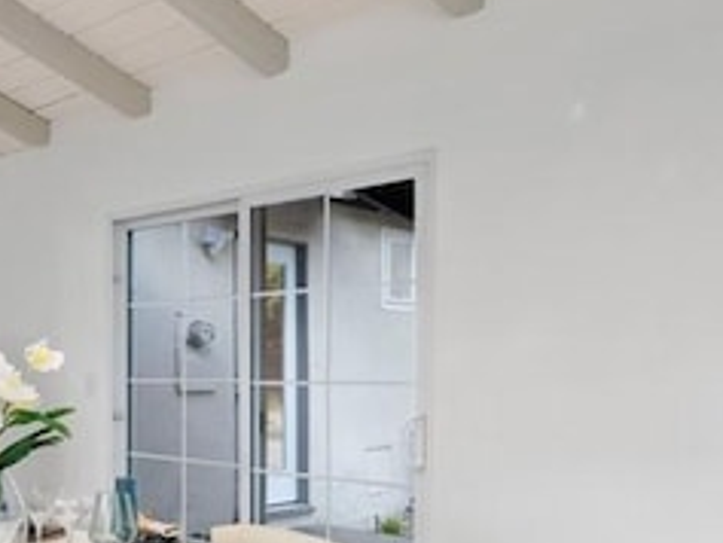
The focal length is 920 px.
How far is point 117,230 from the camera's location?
4377 mm

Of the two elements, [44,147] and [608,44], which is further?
[44,147]

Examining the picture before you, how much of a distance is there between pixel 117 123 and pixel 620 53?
91.4 inches

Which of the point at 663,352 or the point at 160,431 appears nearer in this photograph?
the point at 663,352

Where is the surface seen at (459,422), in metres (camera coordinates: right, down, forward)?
(0.30, 0.51, 3.23)

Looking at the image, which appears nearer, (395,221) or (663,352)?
(663,352)

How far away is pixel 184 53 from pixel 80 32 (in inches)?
17.9

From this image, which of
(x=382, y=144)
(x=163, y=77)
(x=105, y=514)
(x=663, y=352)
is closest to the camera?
(x=105, y=514)

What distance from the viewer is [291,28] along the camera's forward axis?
368 cm

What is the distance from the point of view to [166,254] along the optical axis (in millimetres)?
4288

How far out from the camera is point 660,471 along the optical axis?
9.39ft

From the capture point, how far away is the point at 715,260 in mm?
2826

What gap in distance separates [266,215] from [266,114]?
408 millimetres

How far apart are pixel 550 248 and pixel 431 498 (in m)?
0.93

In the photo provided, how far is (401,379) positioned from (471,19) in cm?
124

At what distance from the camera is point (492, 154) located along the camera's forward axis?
323 cm

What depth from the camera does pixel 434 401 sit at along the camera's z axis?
328cm

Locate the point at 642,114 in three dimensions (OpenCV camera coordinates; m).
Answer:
(0.76, -0.44, 2.96)

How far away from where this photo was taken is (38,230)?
4687 millimetres

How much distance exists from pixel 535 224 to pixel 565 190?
0.44 feet

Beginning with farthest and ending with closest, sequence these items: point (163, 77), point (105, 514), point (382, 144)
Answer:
point (163, 77), point (382, 144), point (105, 514)

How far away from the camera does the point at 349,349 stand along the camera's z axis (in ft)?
11.8

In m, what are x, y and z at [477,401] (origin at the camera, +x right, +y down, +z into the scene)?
(0.35, 0.44, 3.20)
